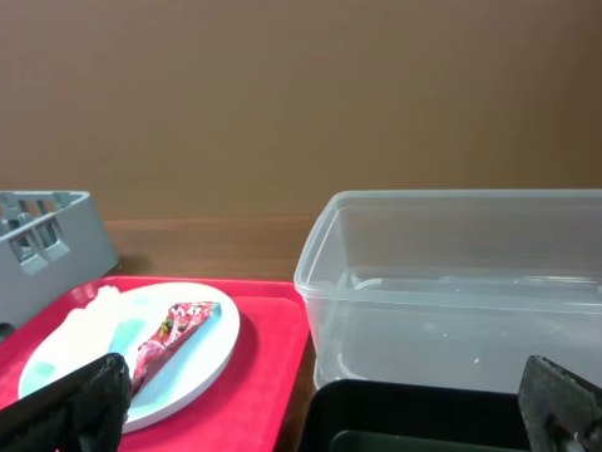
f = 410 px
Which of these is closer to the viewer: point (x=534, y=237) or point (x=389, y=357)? Point (x=389, y=357).
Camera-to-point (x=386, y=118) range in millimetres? 558 millimeters.
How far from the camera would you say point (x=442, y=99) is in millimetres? 533 millimeters.
